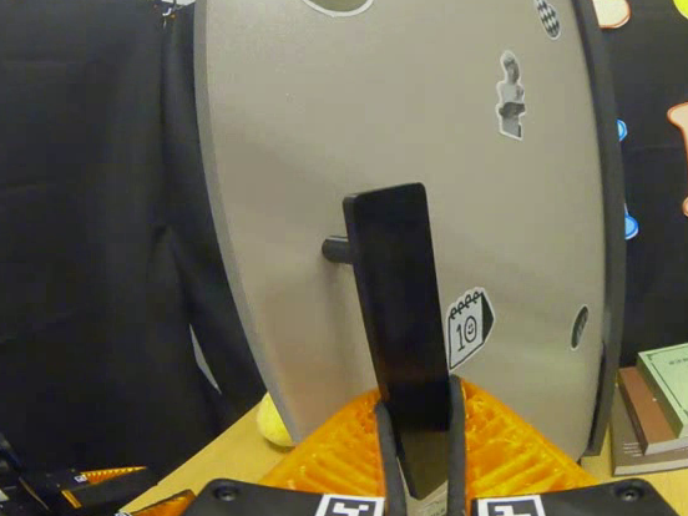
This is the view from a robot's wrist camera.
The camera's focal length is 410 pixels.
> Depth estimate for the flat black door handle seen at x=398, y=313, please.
Around 4.3 inches
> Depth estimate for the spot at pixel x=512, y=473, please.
Around 3.1 inches
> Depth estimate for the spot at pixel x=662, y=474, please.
Around 11.5 inches
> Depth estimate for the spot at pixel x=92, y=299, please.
Around 22.2 inches
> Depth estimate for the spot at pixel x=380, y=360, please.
Around 4.3 inches
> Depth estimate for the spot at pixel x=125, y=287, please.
Around 23.7 inches
